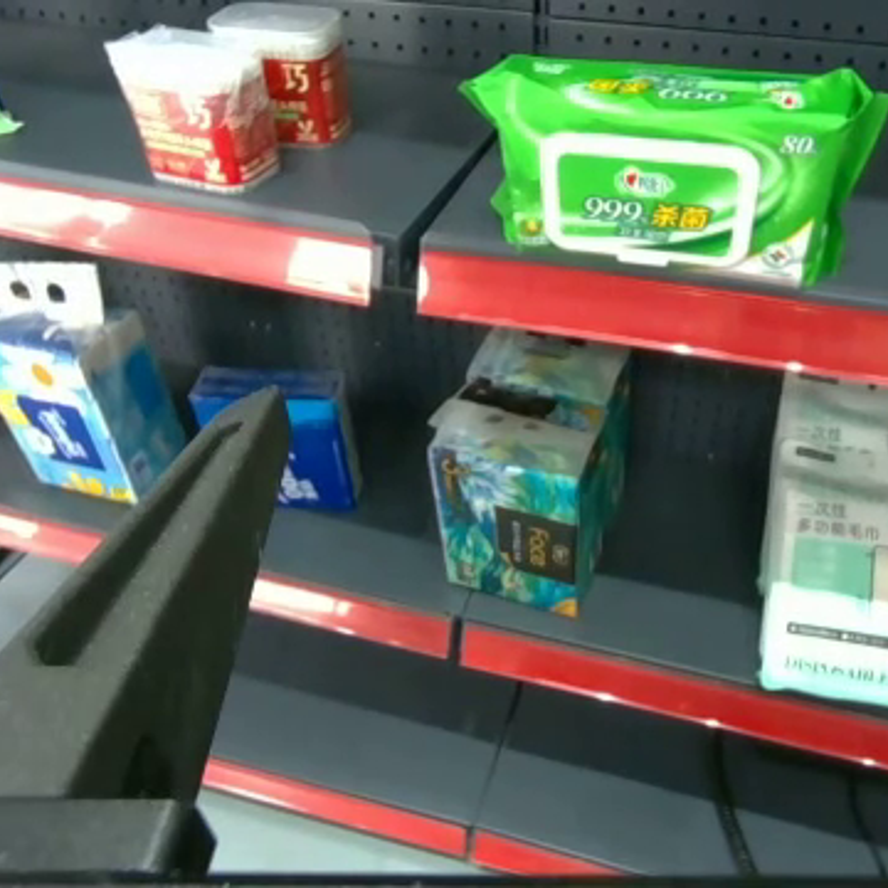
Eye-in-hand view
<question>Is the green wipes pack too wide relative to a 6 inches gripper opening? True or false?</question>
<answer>False.</answer>
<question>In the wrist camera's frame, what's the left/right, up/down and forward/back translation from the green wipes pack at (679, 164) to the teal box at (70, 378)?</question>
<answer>19.8 inches left, then 3.1 inches down, then 12.6 inches forward.</answer>
